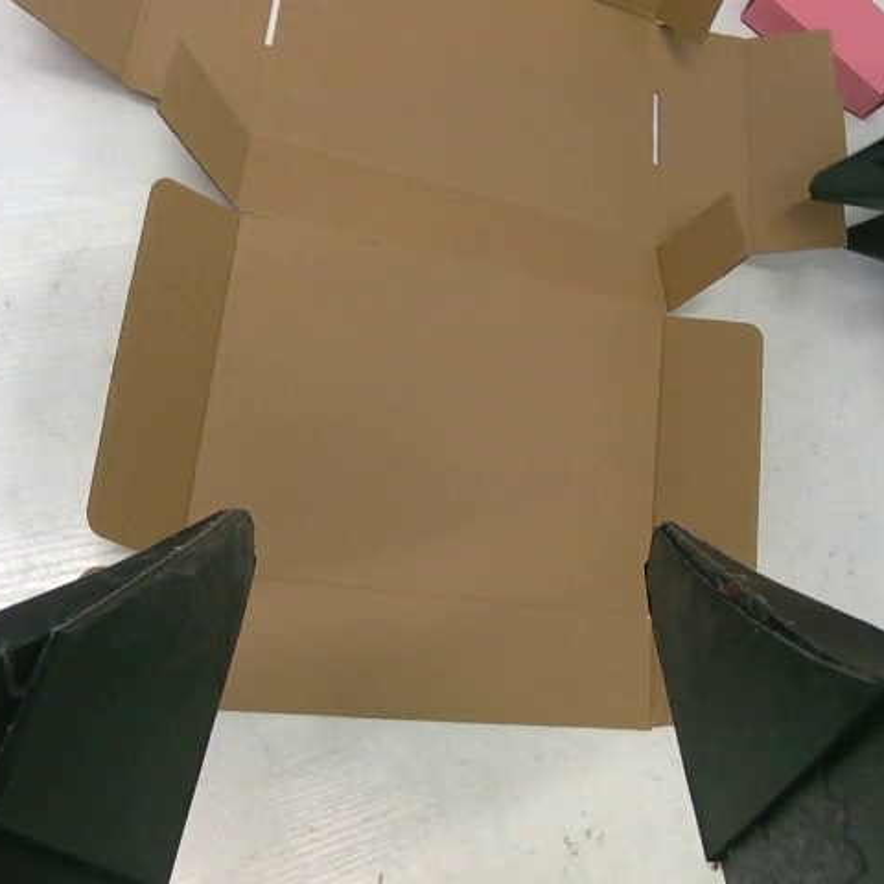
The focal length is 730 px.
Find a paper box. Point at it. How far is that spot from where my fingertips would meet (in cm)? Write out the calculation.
Where the fingertips would meet: pixel (446, 533), depth ≈ 14.9 cm
Paper box: pixel (411, 354), depth ≈ 39.7 cm
Forward = object depth − fingertip depth = 39.7 − 14.9 = 24.8 cm
Right of the fingertips ≈ -2.8 cm
Down from the fingertips ≈ -6.9 cm
Straight-line distance = √(forward² + right² + down²) = √(24.8² + (-2.8)² + (-6.9)²) = 25.9 cm
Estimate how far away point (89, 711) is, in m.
0.09
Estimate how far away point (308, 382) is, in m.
0.37
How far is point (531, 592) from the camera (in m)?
0.39
